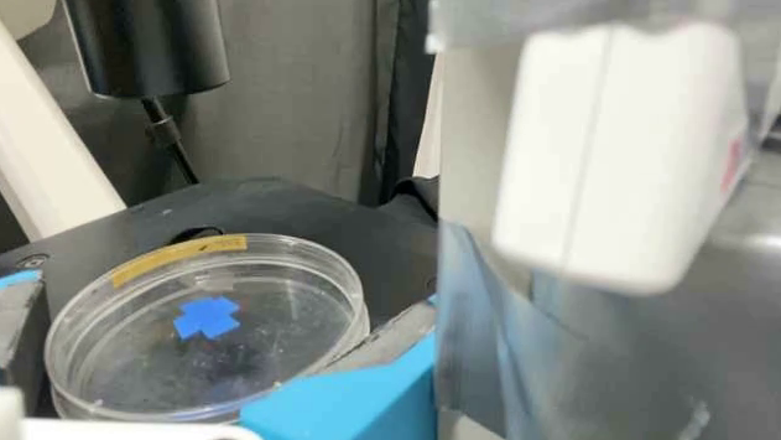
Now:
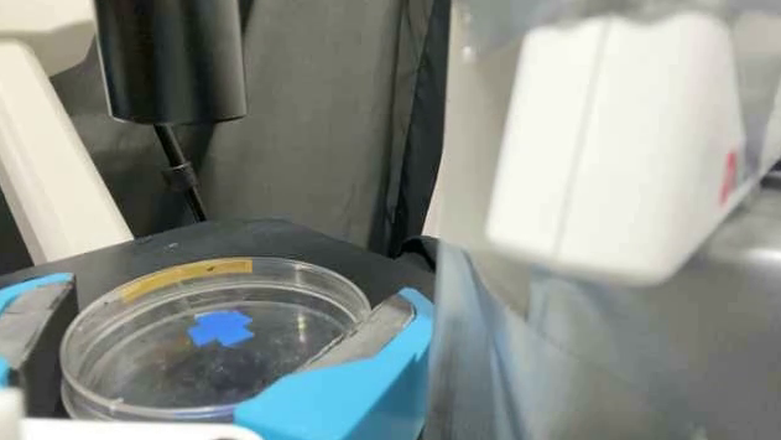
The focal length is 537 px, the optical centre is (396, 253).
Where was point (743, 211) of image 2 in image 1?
[744, 183]
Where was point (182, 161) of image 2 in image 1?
[163, 116]
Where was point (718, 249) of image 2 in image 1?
[721, 235]
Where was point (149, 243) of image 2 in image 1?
[141, 211]
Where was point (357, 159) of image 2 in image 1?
[342, 100]
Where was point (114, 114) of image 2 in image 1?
[93, 90]
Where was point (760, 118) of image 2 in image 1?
[763, 95]
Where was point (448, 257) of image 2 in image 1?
[449, 233]
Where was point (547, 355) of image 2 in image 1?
[553, 334]
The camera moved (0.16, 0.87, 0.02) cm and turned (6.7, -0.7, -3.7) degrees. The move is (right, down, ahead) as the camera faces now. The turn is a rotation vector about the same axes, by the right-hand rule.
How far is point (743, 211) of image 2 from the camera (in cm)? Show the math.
Match in image 1: (744, 183)
Lens distortion: small
With the camera's turn undone = (744, 183) rotated by (-6.7, 0.7, 3.7) degrees = (753, 269)
Shift in y = 269 − 211 = 58 px
Pixels from centre = 269 − 253 = 16 px
Depth = (focal length × move down − pixels from centre × move ahead) / shift = (537 × 0.87 − 16 × 0.02) / 58 = (467.19 − 0.32) / 58 = 466.87 / 58 = 8.0 cm
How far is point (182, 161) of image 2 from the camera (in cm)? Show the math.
Match in image 1: (163, 116)
Lens distortion: small
With the camera's turn undone = (163, 116) rotated by (-6.7, 0.7, 3.7) degrees = (183, 168)
Shift in y = 168 − 161 = 7 px, too small to triangulate
Depth by eye ≈ 56.5 cm
